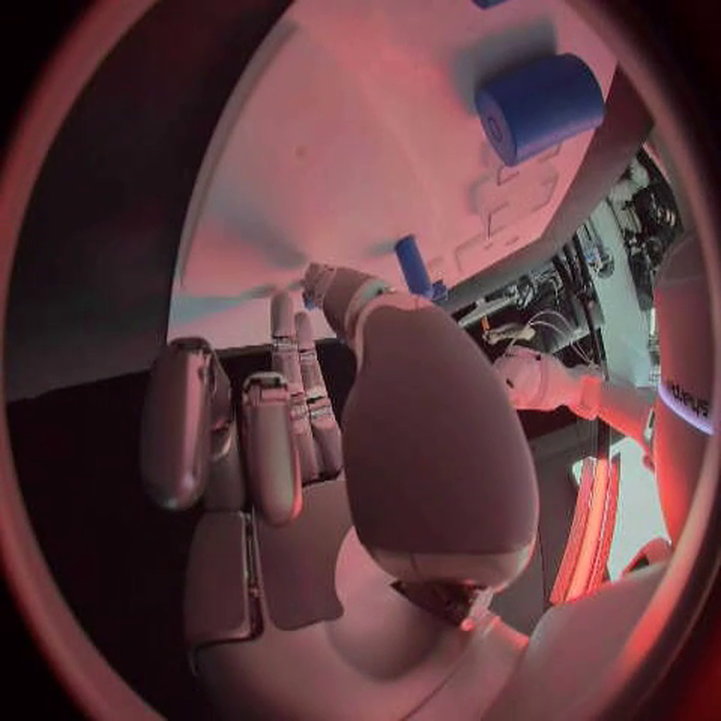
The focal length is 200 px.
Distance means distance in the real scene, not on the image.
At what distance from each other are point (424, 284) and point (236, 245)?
11.2cm

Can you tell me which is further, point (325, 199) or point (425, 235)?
point (425, 235)

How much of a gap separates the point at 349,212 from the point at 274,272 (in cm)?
5.7

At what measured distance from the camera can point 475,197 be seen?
12.3cm

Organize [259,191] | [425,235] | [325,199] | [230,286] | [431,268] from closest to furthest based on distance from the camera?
[259,191], [325,199], [230,286], [425,235], [431,268]

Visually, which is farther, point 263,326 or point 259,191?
point 263,326

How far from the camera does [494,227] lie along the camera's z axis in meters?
0.14

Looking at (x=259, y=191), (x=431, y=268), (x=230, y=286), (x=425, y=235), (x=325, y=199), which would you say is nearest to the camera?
(x=259, y=191)

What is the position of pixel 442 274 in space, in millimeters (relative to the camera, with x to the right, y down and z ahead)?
(119, -93, 253)

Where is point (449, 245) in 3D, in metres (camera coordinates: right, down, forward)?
(0.098, -0.095, 0.186)

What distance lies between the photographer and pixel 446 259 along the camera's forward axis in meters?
0.21

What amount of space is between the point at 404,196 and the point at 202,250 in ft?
0.37

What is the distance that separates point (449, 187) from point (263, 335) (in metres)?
0.21

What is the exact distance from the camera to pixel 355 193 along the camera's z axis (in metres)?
0.09

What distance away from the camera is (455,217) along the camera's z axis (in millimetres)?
142

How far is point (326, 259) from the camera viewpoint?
0.13 metres

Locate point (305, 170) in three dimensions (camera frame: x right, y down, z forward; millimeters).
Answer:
(-20, -62, 68)

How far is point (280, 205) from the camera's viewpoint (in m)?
0.08

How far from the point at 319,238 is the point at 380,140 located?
5.7 cm

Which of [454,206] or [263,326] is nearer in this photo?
[454,206]

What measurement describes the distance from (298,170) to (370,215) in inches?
2.17

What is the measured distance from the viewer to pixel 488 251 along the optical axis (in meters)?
0.22

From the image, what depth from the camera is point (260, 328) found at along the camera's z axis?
0.648 feet
